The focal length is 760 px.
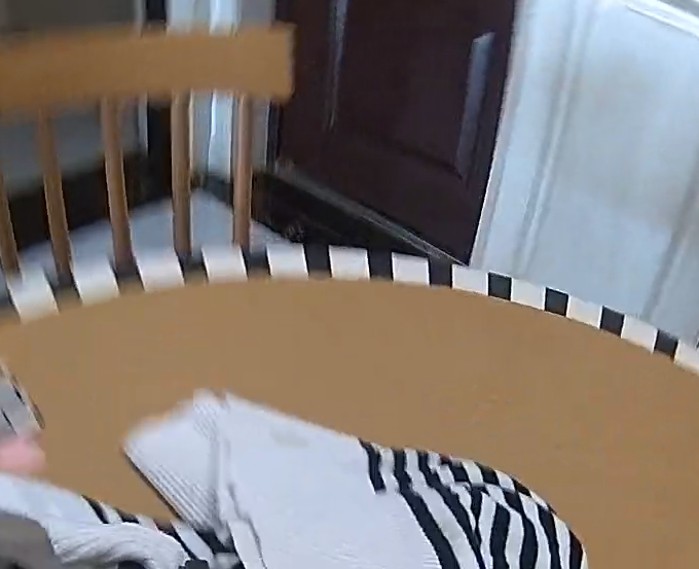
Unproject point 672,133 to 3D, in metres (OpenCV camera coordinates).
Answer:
(0.499, -0.239, 1.095)

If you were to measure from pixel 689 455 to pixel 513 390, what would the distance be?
0.413 ft

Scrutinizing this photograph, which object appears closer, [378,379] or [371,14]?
[378,379]

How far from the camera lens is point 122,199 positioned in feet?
2.235

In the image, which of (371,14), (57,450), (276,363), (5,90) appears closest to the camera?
(57,450)

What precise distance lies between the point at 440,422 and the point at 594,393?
0.117 metres

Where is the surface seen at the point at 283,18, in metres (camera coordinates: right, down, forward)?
(-0.155, -0.742, 2.066)

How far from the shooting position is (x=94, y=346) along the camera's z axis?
17.51 inches

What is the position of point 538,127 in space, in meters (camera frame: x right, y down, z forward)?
(0.320, -0.265, 1.253)

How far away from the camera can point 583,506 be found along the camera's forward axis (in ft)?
1.358

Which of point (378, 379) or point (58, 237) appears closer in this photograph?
point (378, 379)

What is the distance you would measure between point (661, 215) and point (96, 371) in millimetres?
984

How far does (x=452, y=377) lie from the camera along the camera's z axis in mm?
486

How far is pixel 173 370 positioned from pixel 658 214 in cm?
94.9

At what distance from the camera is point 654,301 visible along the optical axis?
47.62 inches

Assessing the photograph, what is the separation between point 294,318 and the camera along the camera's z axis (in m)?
0.503

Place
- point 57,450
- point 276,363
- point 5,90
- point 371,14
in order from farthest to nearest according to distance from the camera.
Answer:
point 371,14 > point 5,90 > point 276,363 > point 57,450

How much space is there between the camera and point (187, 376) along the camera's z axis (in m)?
0.437

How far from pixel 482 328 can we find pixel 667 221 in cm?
75.7

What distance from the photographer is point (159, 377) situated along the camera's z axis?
0.433 m

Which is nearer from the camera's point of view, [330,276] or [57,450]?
[57,450]

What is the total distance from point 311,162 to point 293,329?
1791mm

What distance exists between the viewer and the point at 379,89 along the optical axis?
1.970 m
